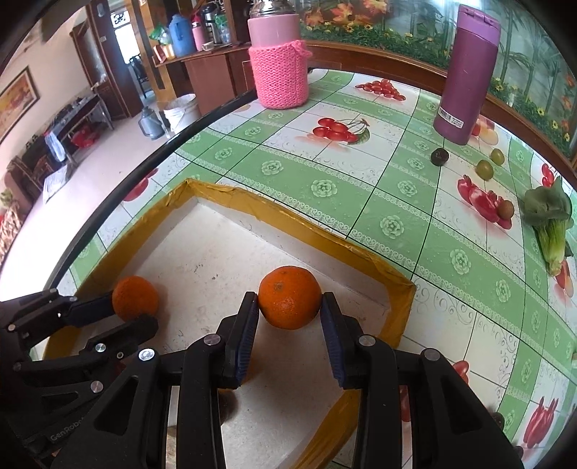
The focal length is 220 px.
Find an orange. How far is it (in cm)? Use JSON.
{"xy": [289, 292], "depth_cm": 10.6}
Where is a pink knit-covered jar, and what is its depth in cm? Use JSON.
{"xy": [279, 67], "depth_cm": 22.0}
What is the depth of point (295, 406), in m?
0.103
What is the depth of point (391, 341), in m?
0.088
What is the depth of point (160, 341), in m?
0.128
